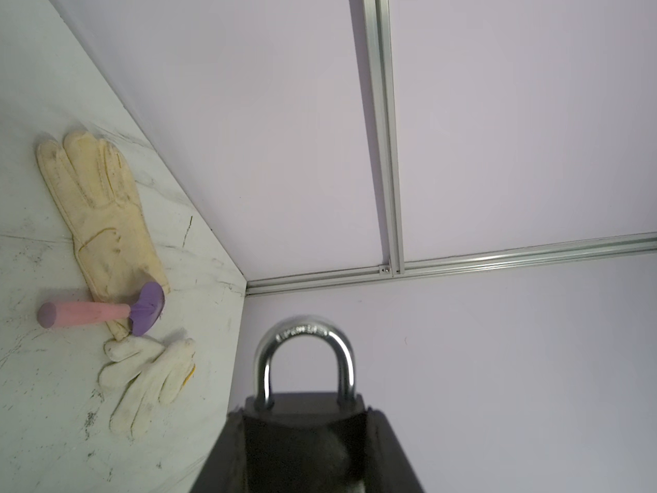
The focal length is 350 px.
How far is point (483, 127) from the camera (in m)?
0.56
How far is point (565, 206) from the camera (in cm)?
69.0
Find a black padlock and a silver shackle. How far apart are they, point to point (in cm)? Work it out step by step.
Black padlock: pixel (305, 429), depth ≈ 8.9 cm
Silver shackle: pixel (302, 325), depth ≈ 9.6 cm
Gap in the image plane ≈ 2.3 cm
Depth gap = 9.6 - 8.9 = 0.7 cm
Total distance = √(gap in the image plane² + depth gap²) = √(2.3² + 0.7²) = 2.4 cm
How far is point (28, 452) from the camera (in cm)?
33.8
